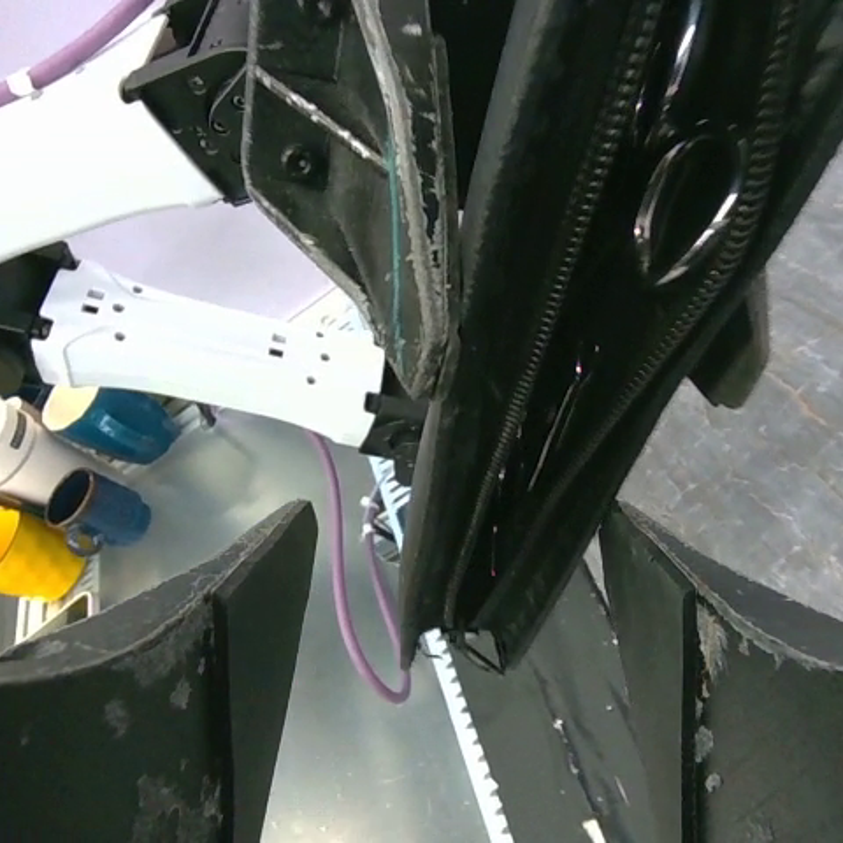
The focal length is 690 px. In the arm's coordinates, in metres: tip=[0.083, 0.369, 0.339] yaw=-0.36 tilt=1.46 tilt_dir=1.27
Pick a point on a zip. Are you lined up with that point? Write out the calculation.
Zip: pixel (640, 27)
Spot straight below the gripper: (458, 519)
Gap right in the image ≈ 0.064 m
Gap up in the image ≈ 0.015 m
Image right, in the arm's axes = (cos(yaw), sin(yaw)) = (cos(-0.36), sin(-0.36)) = (0.936, -0.352)
Image up, in the arm's axes = (-sin(yaw), cos(yaw)) = (0.352, 0.936)
Move = gap right × image right + gap up × image up = 0.064 × (0.936, -0.352) + 0.015 × (0.352, 0.936) = (0.065, -0.008) m
Goal = tip + move = (0.083, 0.369) + (0.065, -0.008) = (0.148, 0.361) m
Distance to move = √(0.065² + (-0.008)²) = 0.065 m
Lined up (within 0.02 m)? 0.065 ≥ 0.02, so no
